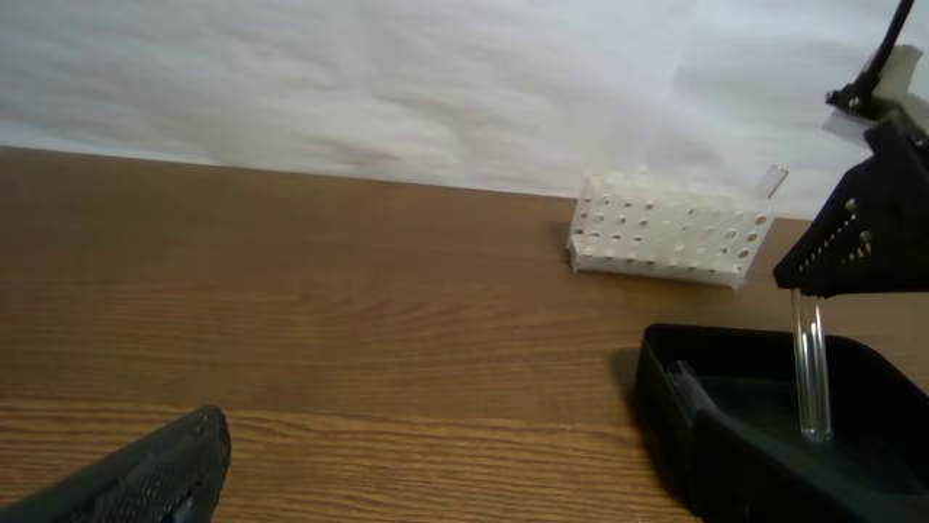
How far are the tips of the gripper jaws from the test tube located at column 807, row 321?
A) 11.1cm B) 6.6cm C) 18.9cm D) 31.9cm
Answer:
D) 31.9cm
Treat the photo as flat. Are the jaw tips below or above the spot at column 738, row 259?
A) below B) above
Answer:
A) below
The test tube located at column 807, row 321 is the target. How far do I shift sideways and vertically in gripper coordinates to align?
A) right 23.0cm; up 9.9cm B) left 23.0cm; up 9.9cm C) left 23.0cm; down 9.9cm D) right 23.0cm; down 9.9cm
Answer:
D) right 23.0cm; down 9.9cm
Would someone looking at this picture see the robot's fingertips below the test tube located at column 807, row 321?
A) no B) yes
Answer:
B) yes
